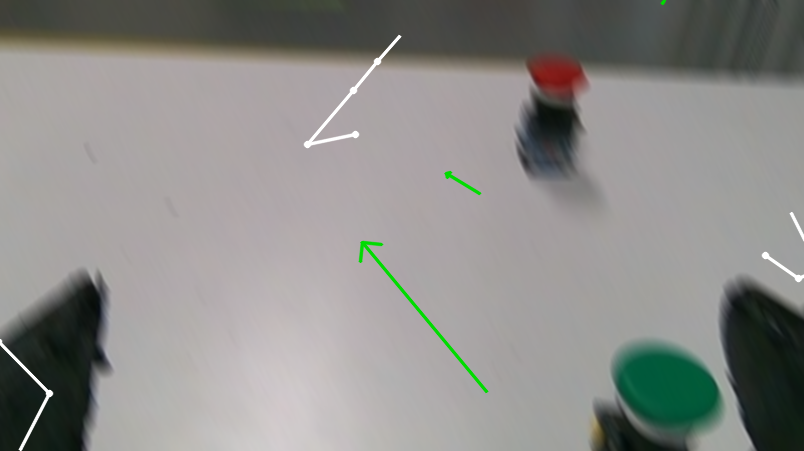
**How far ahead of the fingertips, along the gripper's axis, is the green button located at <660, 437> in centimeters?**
8.8

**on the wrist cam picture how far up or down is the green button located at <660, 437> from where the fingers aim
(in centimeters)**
down by 14.2

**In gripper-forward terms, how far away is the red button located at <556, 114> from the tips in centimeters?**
36.6

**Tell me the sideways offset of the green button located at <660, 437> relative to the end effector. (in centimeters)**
right by 10.0

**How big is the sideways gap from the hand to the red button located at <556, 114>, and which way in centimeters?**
right by 13.7

